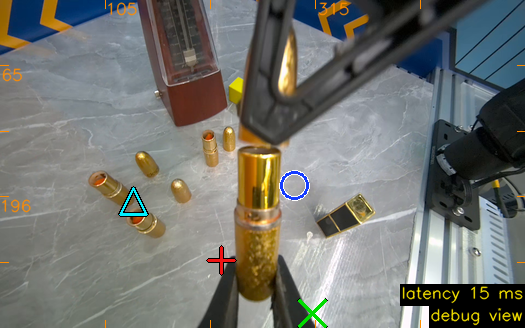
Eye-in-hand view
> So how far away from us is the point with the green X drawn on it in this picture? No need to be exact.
Around 20 centimetres
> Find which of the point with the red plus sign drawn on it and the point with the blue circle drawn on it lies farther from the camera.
The point with the blue circle drawn on it
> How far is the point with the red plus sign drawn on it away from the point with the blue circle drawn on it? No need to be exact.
Around 13 centimetres
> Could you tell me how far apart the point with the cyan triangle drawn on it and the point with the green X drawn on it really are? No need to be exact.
Around 24 centimetres
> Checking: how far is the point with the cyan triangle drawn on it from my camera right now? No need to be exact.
Around 23 centimetres
